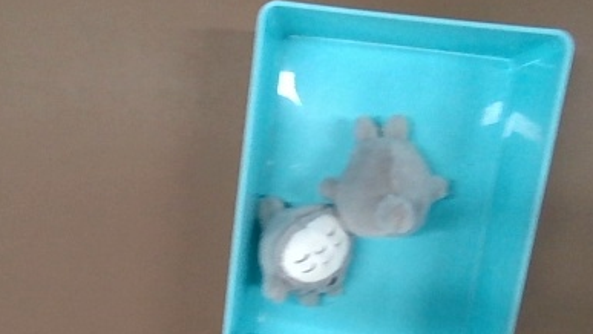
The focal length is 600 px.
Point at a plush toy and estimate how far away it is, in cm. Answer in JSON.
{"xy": [386, 189], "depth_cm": 46.8}
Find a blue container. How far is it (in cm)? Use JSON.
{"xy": [417, 333], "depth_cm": 60.9}
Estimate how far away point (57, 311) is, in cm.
64.0
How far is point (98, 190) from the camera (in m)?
0.61
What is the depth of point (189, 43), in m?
0.57
